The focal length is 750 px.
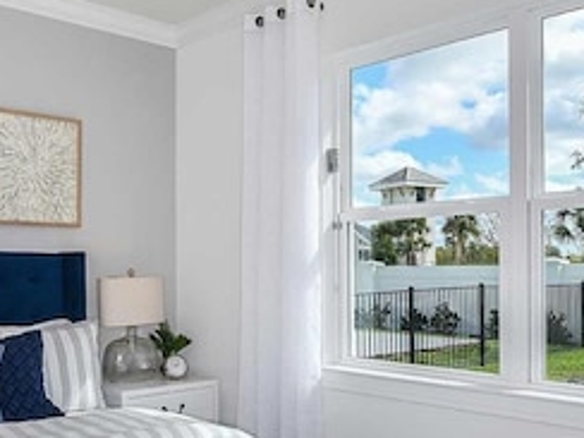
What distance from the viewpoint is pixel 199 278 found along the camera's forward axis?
4.32m

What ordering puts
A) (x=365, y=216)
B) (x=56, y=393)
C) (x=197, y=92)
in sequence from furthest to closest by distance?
(x=197, y=92) → (x=365, y=216) → (x=56, y=393)

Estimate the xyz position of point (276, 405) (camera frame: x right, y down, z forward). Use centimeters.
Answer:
(-9, 92, 369)

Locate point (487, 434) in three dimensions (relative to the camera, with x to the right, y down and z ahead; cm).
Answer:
(75, 86, 310)

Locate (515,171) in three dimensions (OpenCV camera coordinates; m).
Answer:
(0.85, -0.18, 3.18)

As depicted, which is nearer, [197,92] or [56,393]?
[56,393]

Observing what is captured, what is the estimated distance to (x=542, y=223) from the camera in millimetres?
3137

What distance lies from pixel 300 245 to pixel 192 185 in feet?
3.38

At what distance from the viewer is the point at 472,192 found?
335 centimetres

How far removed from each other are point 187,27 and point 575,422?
2.91 m

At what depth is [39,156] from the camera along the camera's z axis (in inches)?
149

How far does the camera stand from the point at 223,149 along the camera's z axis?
4.23m

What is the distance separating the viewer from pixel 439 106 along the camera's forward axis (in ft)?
11.5

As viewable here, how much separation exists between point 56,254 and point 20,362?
3.26 ft

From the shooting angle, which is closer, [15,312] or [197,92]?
[15,312]

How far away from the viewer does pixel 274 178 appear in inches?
149

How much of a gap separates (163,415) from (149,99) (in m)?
2.11

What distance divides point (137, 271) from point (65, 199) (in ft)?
2.09

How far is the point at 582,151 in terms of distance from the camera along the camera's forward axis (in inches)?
120

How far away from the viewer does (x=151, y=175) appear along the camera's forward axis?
437 centimetres

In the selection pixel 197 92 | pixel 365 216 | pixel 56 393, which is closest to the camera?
pixel 56 393

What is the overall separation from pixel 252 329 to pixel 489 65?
1.62m

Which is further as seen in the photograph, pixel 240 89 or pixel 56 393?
pixel 240 89
